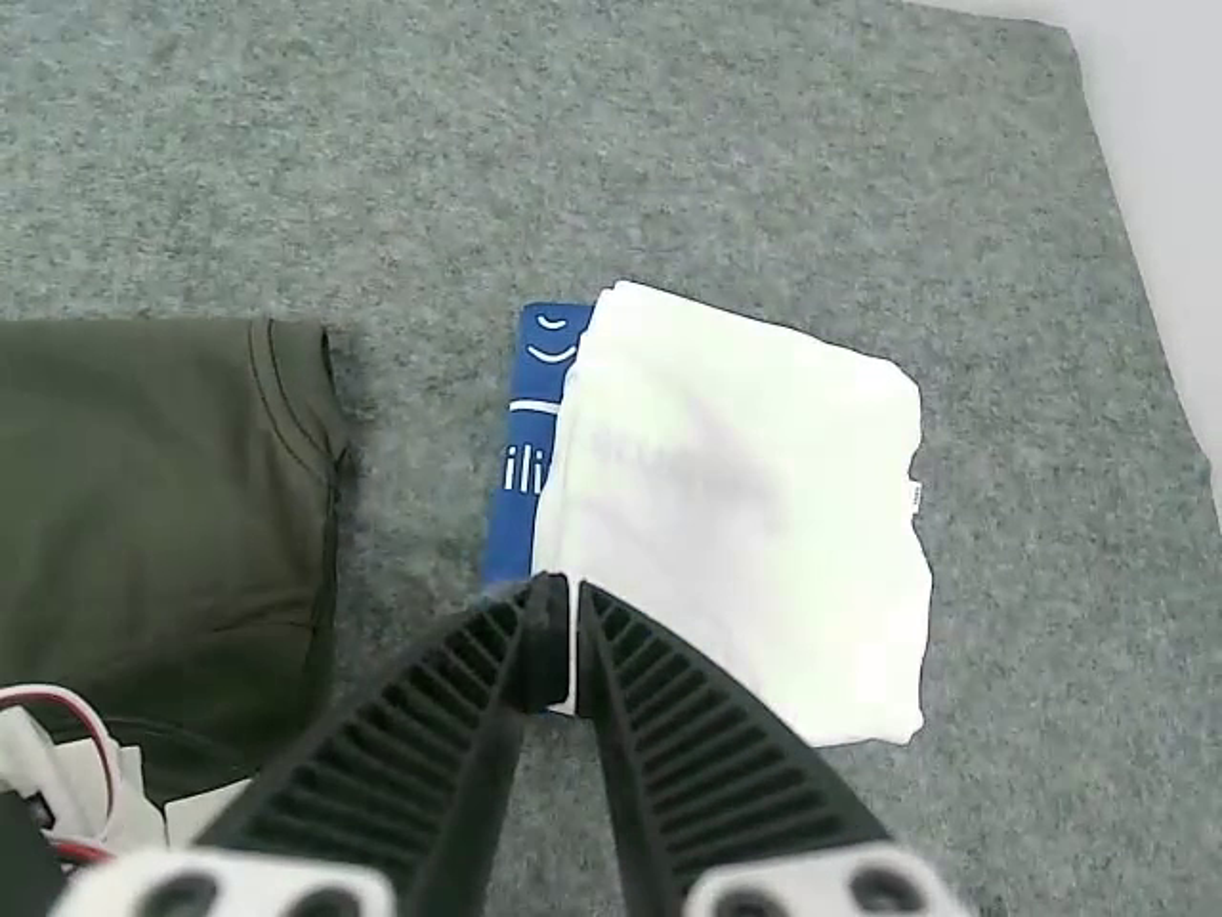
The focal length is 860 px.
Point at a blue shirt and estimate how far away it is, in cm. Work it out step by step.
Pixel: (543, 383)
Opposite edges: (494, 581), (558, 303)
Size in pixels = sqrt((558 - 494)**2 + (581 - 303)**2) = 285 px
Real size ~ 12.0 cm
Distance = focal length * real size / size in pixels = 860 * 12.0 / 285 = 36.2 cm
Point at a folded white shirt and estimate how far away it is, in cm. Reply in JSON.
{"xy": [747, 518], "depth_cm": 31.9}
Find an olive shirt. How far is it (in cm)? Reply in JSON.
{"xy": [136, 495], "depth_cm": 31.7}
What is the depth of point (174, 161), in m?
0.362
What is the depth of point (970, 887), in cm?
36.6
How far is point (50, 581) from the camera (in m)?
0.296
